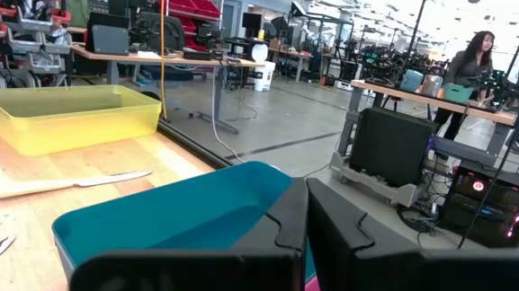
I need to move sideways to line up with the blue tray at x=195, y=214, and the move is 10.9 centimetres left.
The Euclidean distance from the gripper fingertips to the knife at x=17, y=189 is 43.3 centimetres.
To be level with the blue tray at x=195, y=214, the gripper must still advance 20.6 centimetres.
